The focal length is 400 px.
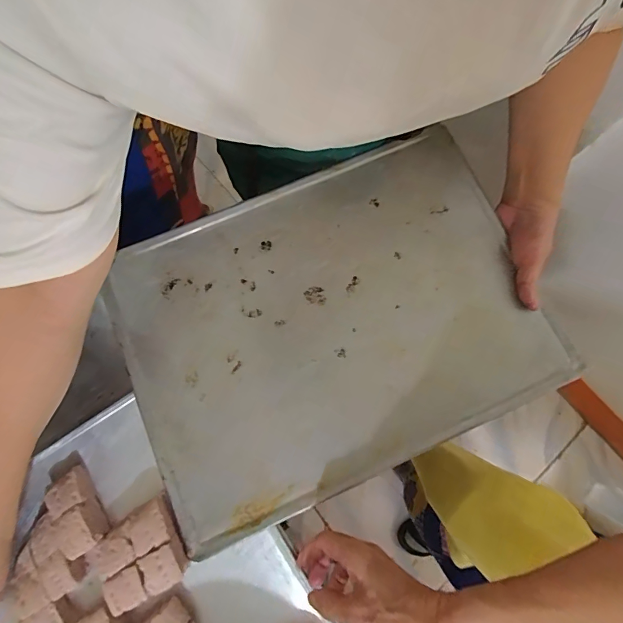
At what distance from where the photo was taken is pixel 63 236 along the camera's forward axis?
224mm

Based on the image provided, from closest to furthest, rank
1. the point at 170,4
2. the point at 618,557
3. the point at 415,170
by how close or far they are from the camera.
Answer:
the point at 170,4 < the point at 618,557 < the point at 415,170

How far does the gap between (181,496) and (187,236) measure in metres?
0.275

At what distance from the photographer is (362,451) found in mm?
428

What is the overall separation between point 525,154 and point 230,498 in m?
0.475

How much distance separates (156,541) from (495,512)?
33.7 cm

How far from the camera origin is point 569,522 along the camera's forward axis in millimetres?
411

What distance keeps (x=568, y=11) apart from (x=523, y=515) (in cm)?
43.0

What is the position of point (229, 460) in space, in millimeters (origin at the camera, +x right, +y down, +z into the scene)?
(-85, 149, 417)

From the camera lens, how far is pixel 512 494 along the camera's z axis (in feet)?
1.475

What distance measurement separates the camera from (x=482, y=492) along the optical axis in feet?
1.531

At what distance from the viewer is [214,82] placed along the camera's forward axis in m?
0.179

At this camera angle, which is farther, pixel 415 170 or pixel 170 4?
pixel 415 170

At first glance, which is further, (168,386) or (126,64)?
(168,386)

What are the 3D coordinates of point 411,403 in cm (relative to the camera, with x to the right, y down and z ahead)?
(10.4, 9.5, 43.8)

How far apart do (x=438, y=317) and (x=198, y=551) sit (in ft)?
1.122

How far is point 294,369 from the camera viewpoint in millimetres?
441

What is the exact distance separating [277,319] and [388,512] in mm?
939

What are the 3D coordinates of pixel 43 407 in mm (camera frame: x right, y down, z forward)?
(-205, 71, 301)

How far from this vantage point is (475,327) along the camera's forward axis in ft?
1.482

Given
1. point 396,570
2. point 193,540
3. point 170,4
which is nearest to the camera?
point 170,4

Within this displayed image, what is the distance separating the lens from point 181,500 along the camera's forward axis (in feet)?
1.347

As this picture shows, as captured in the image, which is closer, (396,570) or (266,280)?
(396,570)
